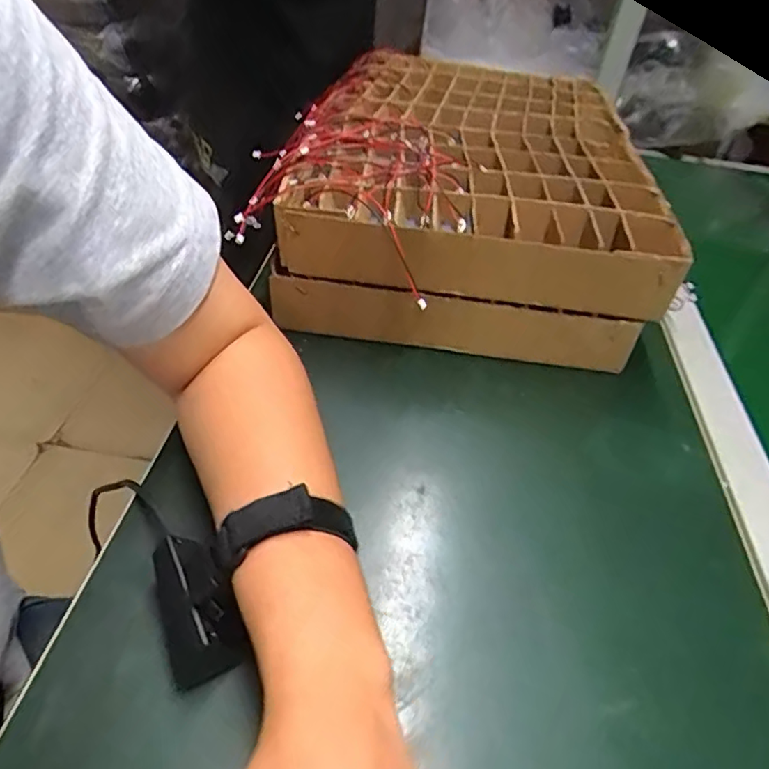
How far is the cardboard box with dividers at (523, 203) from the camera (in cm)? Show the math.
Opposite edges: (275, 200), (693, 257)
Real size ≈ 42.9 cm
Size in the image = √((693 - 275)² + (257 - 200)²) = 422 px
Focal length ≈ 560 px
Distance from the camera = focal length · real size / size in the image = 560 · 42.9 / 422 = 56.9 cm
